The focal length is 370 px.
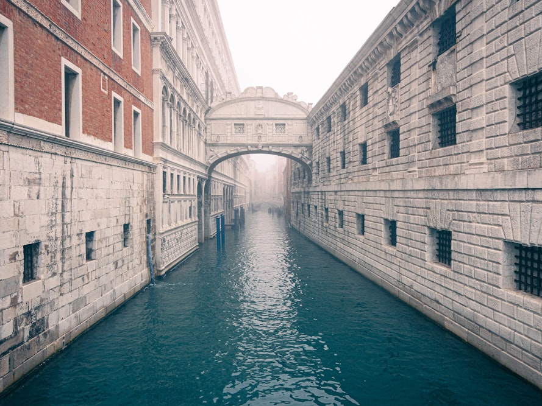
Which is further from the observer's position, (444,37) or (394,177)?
(394,177)

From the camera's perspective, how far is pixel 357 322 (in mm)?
10747

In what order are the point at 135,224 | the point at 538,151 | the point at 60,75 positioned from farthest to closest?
the point at 135,224 > the point at 60,75 > the point at 538,151

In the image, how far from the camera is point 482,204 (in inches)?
337

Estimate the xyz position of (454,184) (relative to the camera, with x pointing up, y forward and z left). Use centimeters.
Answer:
(48, 953, -468)

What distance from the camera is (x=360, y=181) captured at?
57.7 ft

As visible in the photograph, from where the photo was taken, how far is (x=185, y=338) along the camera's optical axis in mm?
9665

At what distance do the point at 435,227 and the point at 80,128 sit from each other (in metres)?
9.99

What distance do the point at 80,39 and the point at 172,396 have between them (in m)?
8.85

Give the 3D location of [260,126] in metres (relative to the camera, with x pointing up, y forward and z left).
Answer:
(5.78, 27.91, 0.83)

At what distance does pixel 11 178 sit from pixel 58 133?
6.47 ft

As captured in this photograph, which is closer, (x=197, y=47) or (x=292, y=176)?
(x=197, y=47)

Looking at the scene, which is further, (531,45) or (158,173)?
(158,173)

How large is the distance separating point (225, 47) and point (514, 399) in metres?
45.4

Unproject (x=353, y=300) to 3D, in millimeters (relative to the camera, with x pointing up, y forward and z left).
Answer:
(-3383, 12901, -2874)

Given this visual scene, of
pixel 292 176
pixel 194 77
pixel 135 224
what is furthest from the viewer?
pixel 292 176

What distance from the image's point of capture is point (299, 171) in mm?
35604

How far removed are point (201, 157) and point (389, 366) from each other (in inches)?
836

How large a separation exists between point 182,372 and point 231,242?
1998 centimetres

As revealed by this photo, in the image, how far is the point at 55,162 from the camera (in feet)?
27.2

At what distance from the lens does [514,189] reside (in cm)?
758

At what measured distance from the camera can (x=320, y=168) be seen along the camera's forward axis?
84.4 feet

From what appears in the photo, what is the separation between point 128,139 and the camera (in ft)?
42.9
